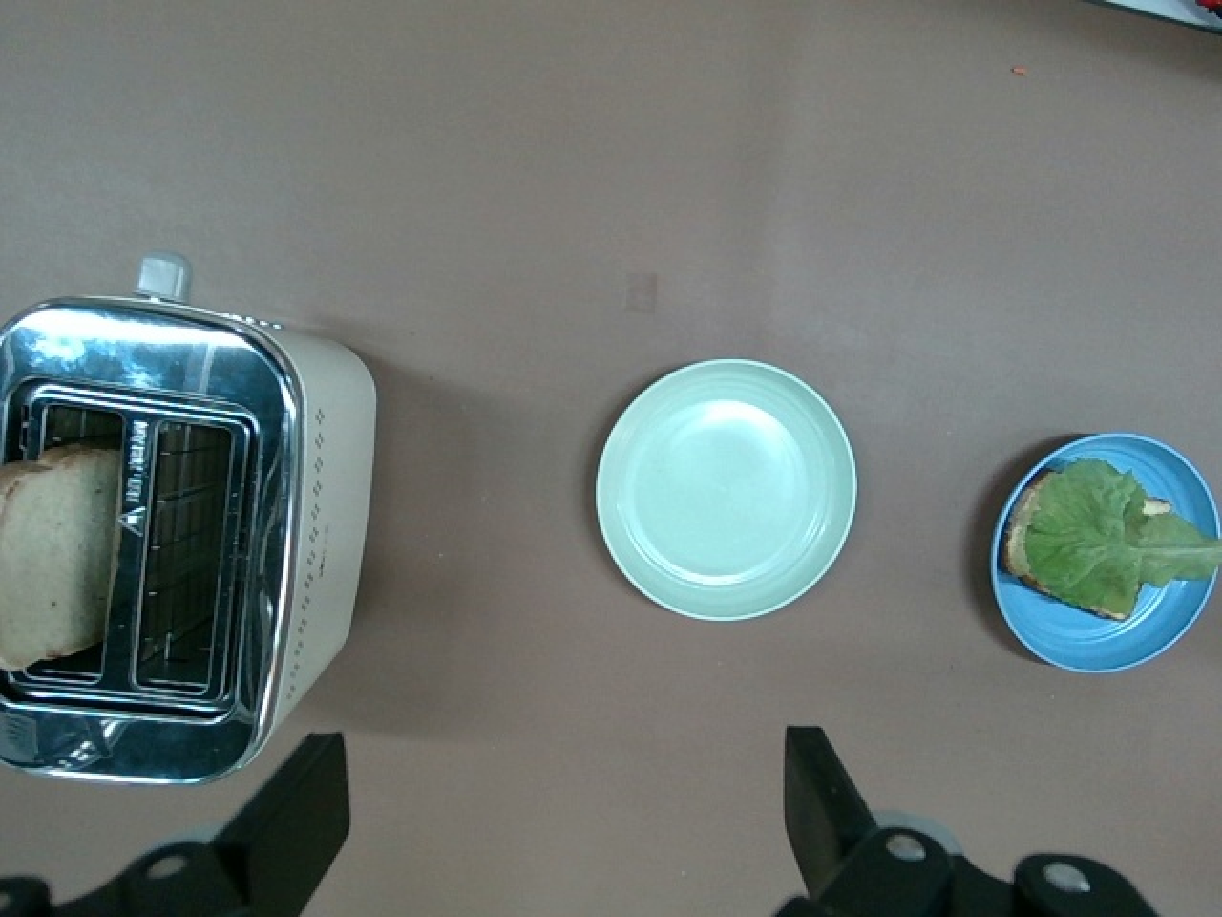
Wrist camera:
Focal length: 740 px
Pushing the toaster in a straight line until it touches the leaf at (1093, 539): which way does the toaster travel in the camera's view, left or right?
a) right b) left
a

If a lamp at the camera lit two equally pale objects, which would get less light, the toaster or the leaf?
a) the leaf b) the toaster
a

If motion from the leaf's position to the toaster's position continued one more equal step, would it end up to the right or left of the toaster?
a) left b) right
a

If a grayscale depth render shows close things white and distant things black, which would be whiter, the leaf or the toaster?
a) the toaster b) the leaf
a

